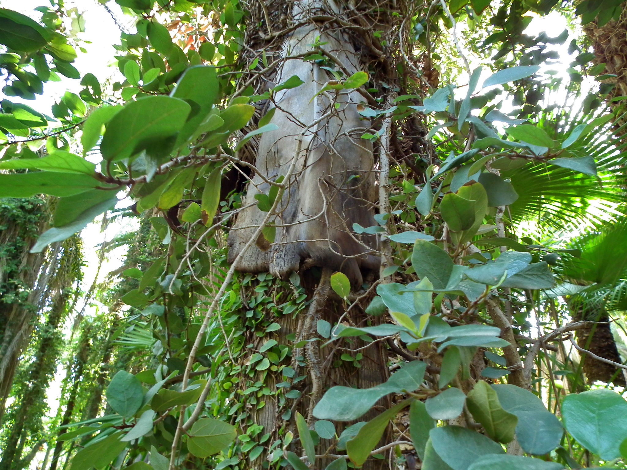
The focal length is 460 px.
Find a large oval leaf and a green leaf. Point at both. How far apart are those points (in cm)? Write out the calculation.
Large oval leaf: pixel (143, 125), depth ≈ 41.1 cm
Green leaf: pixel (367, 398), depth ≈ 40.7 cm
Gap across the image ≈ 31.6 cm
Depth gap = 41.1 - 40.7 = 0.4 cm
Straight-line distance = sqrt(gap across the image^2 + depth gap^2) = sqrt(31.6^2 + 0.4^2) = 31.6 cm
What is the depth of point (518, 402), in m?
0.439
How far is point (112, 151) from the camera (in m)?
0.414
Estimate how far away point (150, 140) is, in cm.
42.6
